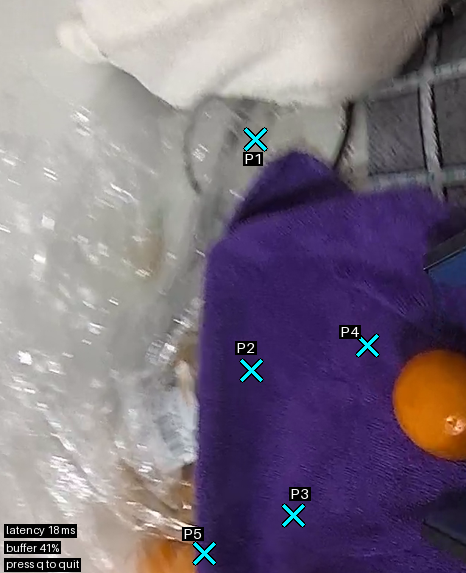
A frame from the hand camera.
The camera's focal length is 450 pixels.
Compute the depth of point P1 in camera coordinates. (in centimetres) 24.2 centimetres.
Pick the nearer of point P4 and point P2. Point P4.
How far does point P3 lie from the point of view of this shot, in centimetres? 18.9 centimetres.
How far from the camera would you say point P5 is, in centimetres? 19.6 centimetres.
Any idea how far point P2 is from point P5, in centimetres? 9.5 centimetres.
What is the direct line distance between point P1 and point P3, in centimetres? 19.4 centimetres.
